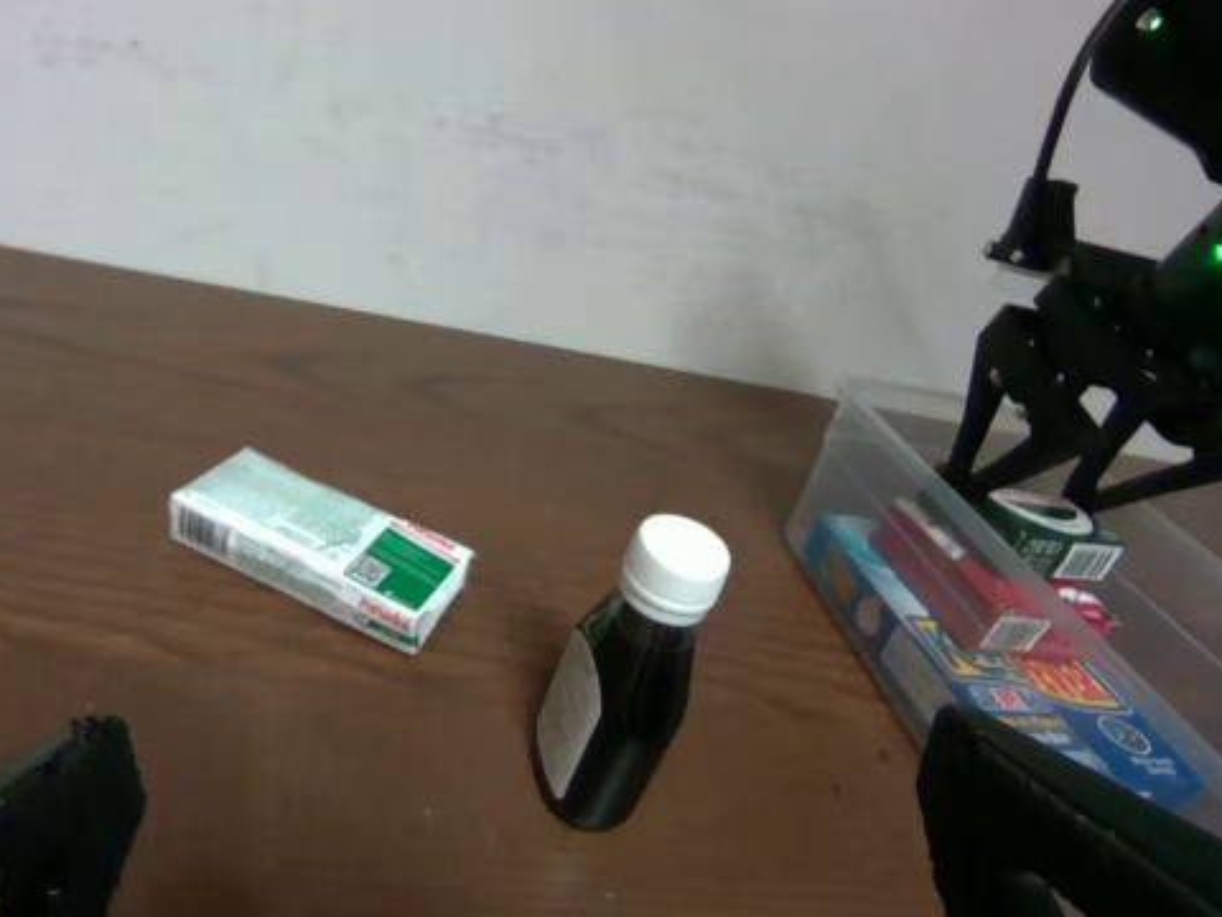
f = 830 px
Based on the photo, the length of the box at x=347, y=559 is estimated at 12.1 cm.
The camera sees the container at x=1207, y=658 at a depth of 35.7 cm.
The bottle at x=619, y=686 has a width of 4.0 cm.
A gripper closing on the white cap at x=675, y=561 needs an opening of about 3.0 cm.
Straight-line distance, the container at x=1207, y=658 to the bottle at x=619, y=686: 28.8 cm.
